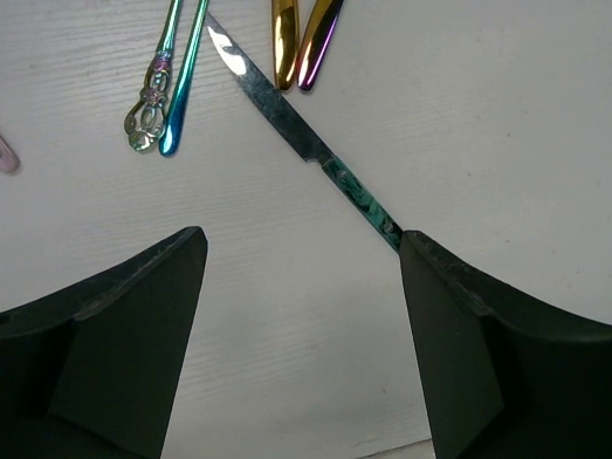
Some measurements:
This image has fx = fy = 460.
(1) Which image direction, right or left, takes a centred tool away from the iridescent spoon seen at (x=177, y=111)?
Solution: Right
(2) With y measured upward from the image's bottom edge, is the y of the iridescent spoon seen at (x=177, y=111) greater than the y of the gold knife seen at (x=325, y=14)?
Solution: No
(3) A person stands opposite the camera, facing it. Is 'reach right from the gold knife seen at (x=325, y=14)' the right advice for getting the iridescent spoon seen at (x=177, y=111)?
Solution: Yes
(4) If y grows downward from the top of the photo, does the gold knife seen at (x=325, y=14) have a smaller y than the iridescent spoon seen at (x=177, y=111)?
Solution: Yes
